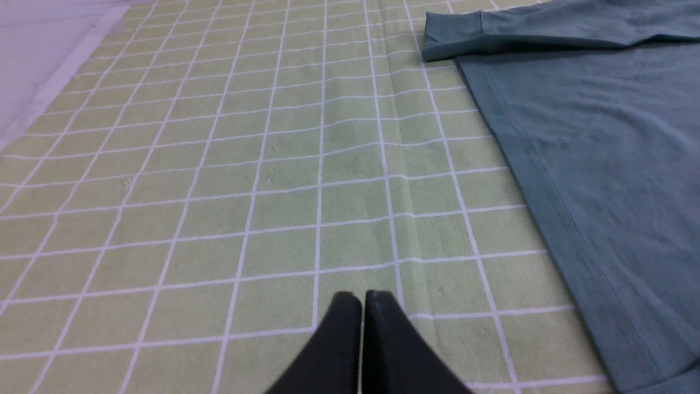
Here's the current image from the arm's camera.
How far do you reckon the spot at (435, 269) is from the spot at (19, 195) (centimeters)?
Approximately 32.2 cm.
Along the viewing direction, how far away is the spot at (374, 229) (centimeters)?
Around 31.6 cm.
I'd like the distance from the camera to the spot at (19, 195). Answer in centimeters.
38.2 cm.
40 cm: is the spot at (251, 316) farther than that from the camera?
Nope
